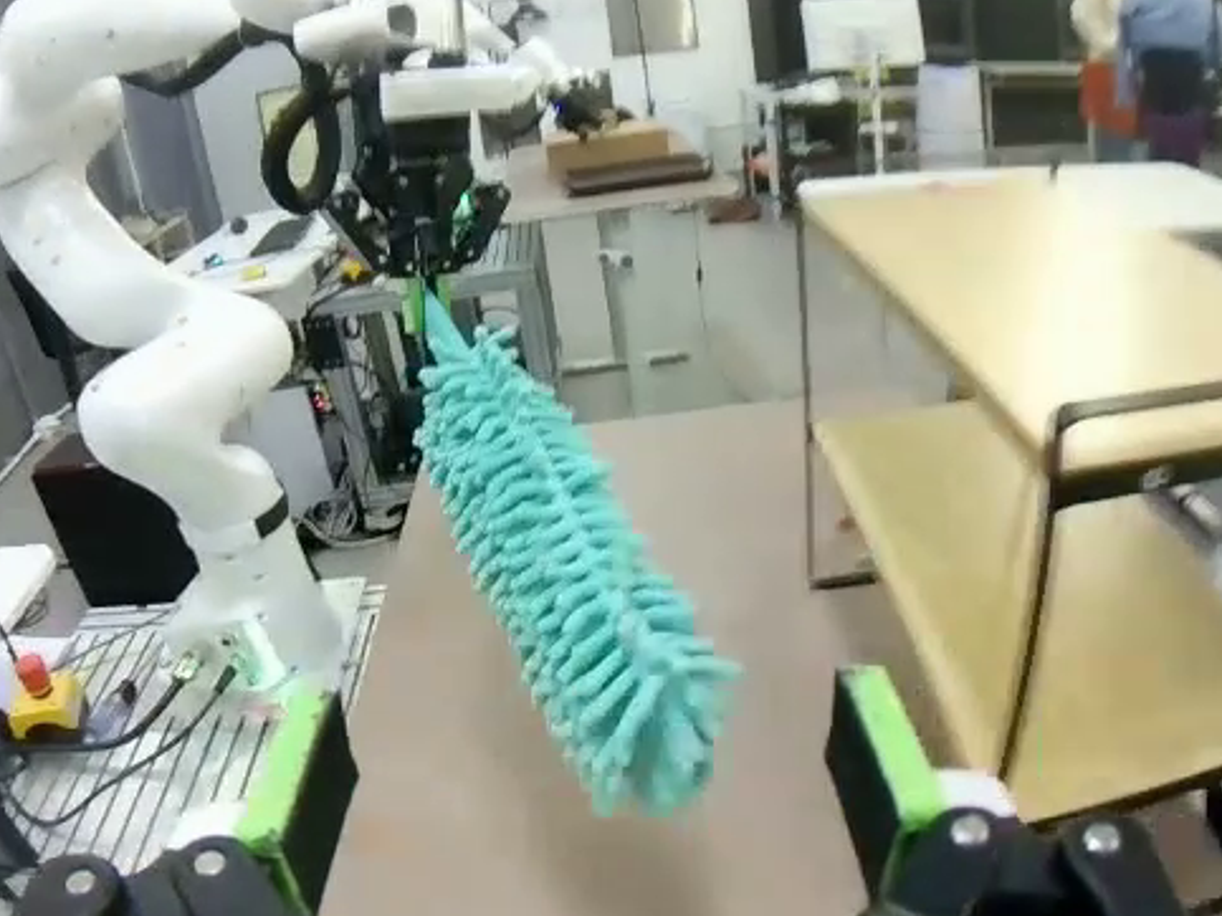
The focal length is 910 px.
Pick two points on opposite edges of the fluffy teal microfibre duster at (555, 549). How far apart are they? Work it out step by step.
True span ≈ 8.6 cm
Edges: (482, 592), (622, 511)
Span in pixels = √((622 − 482)² + (592 − 511)²) = 162 px
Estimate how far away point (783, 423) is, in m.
1.047
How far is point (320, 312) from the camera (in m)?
2.326
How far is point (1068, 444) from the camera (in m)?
0.260
